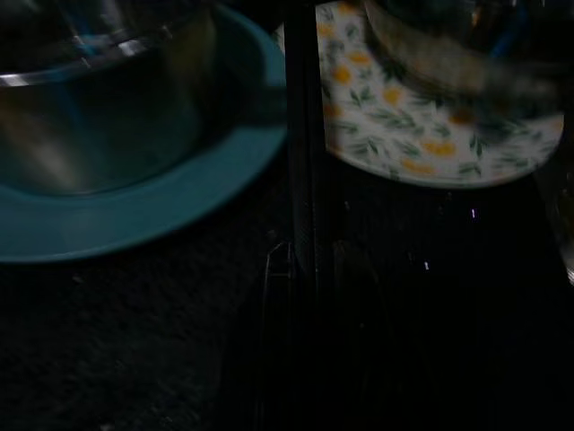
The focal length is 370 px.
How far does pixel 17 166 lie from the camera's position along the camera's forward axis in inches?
5.94

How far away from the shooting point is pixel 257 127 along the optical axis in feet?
0.63

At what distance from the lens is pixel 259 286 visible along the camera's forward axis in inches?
3.35

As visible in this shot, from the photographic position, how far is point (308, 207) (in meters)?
0.11

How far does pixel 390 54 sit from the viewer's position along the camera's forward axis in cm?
24.6

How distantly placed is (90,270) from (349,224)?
0.378ft

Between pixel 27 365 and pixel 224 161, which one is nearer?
pixel 27 365

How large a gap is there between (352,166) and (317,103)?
73 mm

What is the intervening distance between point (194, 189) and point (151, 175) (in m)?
0.03

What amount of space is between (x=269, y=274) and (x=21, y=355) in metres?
0.11

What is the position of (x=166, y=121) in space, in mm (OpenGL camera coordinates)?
(-53, 41, -162)

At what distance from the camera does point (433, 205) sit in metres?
0.18

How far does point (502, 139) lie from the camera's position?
0.684 feet

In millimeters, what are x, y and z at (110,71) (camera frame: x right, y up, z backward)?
(-62, 50, -128)

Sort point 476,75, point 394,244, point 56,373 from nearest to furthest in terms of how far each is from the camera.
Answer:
point 56,373 < point 394,244 < point 476,75

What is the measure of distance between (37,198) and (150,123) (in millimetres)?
64

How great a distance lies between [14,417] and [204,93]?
5.83 inches

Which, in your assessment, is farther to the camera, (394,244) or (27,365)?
(394,244)

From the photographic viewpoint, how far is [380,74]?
0.24m

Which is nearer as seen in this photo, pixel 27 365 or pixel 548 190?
pixel 27 365

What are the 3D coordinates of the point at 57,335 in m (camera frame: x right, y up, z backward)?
(-0.086, -0.046, -0.136)

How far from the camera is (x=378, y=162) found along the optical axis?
0.19 m

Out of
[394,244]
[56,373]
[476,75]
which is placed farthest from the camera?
[476,75]
